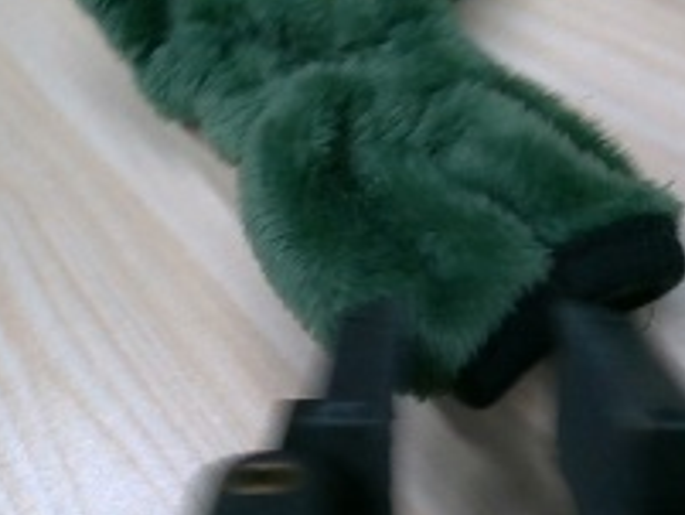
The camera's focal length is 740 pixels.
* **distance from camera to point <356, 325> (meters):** 0.09
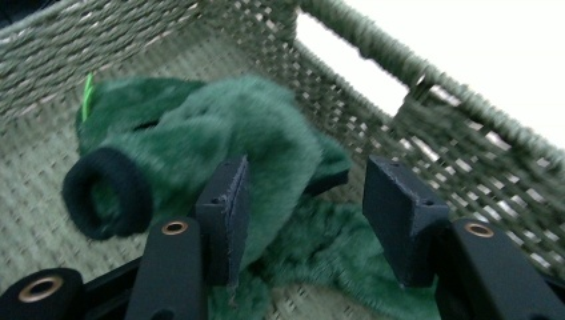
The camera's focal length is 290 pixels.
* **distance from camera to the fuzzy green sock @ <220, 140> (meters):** 0.12
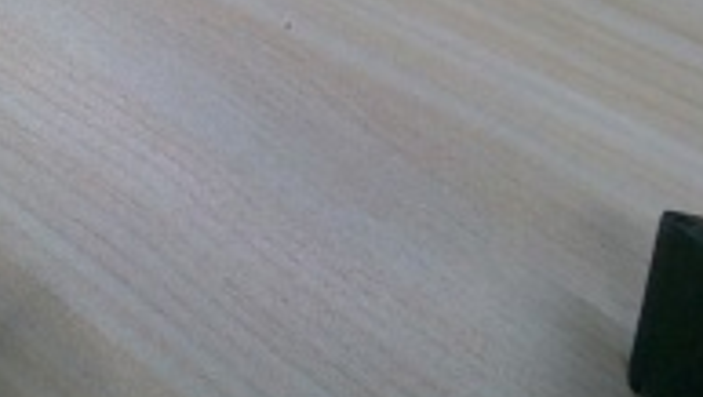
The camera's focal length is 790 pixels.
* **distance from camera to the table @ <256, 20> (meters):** 0.12
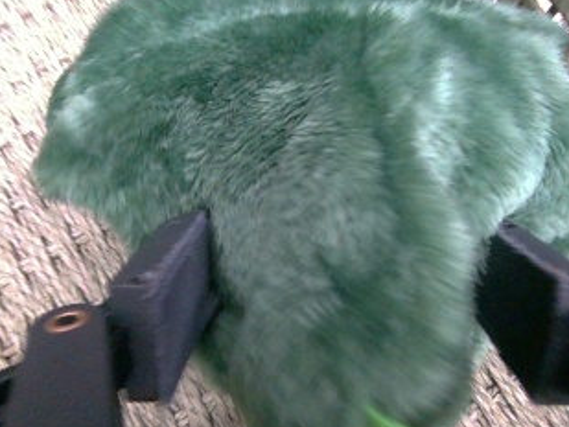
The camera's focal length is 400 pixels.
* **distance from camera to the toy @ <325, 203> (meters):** 0.08
